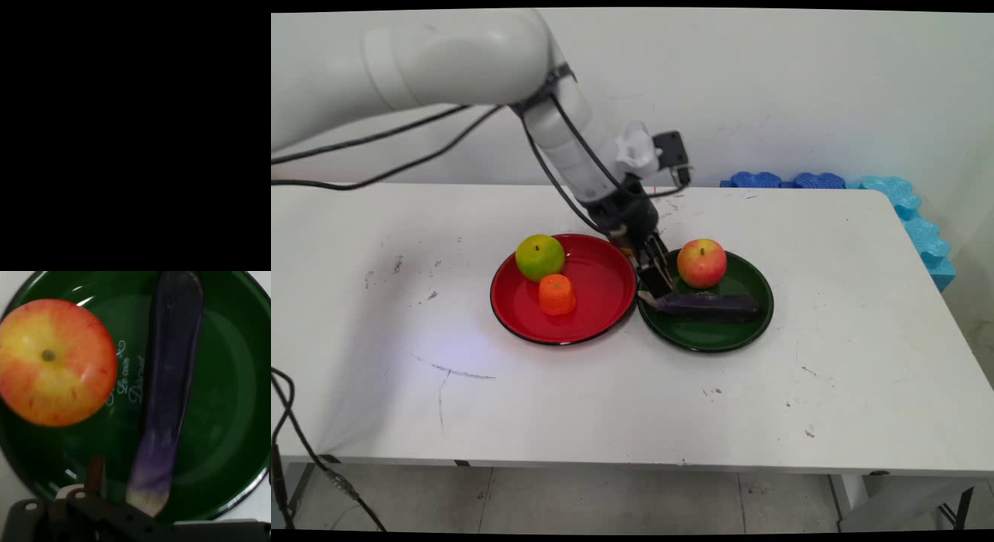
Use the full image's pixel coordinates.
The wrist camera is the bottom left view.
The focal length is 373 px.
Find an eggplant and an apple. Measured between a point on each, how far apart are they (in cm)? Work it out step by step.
Eggplant: pixel (166, 395), depth ≈ 26.6 cm
Apple: pixel (52, 362), depth ≈ 24.0 cm
Offset in the image plane ≈ 7.8 cm
Depth offset = 26.6 - 24.0 = 2.6 cm
Total distance = √(offset in the image plane² + depth offset²) = √(7.8² + 2.6²) = 8.2 cm
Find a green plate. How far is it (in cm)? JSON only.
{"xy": [238, 425], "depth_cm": 29.5}
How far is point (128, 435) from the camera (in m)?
0.300
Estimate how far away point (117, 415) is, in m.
0.303
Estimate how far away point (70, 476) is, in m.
0.291
